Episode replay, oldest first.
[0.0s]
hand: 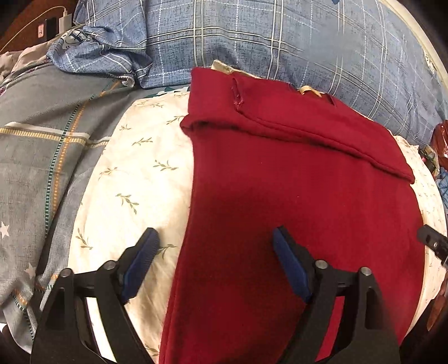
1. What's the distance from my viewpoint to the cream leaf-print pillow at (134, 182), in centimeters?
I'd estimate 14.3 cm.
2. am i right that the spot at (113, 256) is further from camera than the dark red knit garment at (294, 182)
Nope
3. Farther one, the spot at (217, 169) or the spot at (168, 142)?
The spot at (168, 142), I'd say.
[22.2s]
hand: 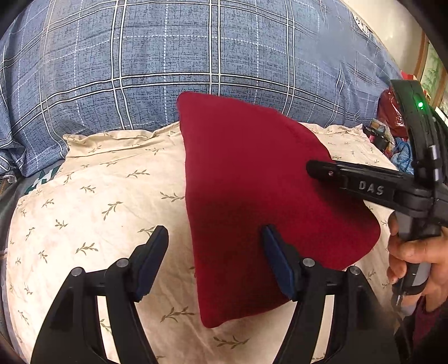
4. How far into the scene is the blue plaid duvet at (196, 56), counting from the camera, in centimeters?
Depth: 21.5 cm.
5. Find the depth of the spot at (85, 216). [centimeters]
It's roughly 14.5 cm from the lens.
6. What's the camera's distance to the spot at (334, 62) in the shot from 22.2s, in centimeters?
It's 25.7 cm away.
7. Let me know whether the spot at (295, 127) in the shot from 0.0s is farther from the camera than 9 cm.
Yep
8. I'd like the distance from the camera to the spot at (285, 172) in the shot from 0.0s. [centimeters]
14.6 cm.
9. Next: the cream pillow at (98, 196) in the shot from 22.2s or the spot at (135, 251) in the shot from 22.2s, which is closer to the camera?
The nearer one is the spot at (135, 251) in the shot from 22.2s.
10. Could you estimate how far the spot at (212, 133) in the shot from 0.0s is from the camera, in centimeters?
The spot at (212, 133) in the shot from 0.0s sits about 16.3 cm away.
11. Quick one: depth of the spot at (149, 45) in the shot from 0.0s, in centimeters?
It's about 24.1 cm away.
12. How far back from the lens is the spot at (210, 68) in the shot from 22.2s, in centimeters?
The depth is 23.0 cm.
